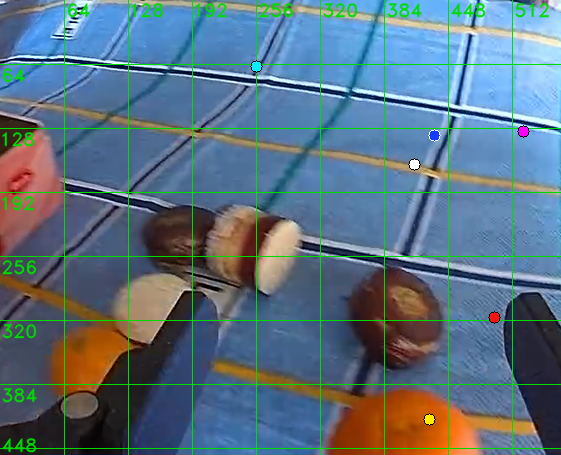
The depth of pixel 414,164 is 30 centimetres.
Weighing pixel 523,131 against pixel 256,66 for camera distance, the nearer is pixel 523,131.
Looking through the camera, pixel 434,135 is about 32 centimetres away.
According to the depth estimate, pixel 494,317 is 21 centimetres from the camera.
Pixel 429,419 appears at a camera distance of 14 centimetres.
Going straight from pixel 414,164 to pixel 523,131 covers 9 centimetres.
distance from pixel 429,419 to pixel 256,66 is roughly 33 centimetres
